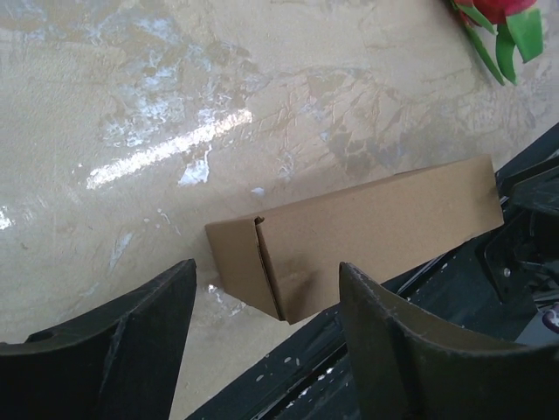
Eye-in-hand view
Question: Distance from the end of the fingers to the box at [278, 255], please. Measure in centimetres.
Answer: 1.1

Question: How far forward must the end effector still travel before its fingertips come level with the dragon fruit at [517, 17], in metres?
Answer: 0.277

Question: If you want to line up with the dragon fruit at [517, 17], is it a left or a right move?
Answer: right

